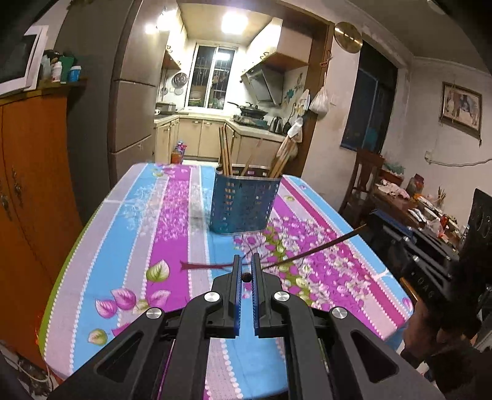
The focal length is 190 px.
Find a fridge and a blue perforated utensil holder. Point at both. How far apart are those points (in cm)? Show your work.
Fridge: at (115, 115), depth ≈ 62.9 cm
Blue perforated utensil holder: at (241, 200), depth ≈ 39.3 cm
Difference in the image plane ≈ 70.8 cm
Depth difference = 62.9 - 39.3 = 23.6 cm
Distance = sqrt(difference in the image plane^2 + depth difference^2) = sqrt(70.8^2 + 23.6^2) = 74.6 cm
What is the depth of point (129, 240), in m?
0.344
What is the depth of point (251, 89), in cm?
292.3
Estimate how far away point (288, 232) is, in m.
0.488
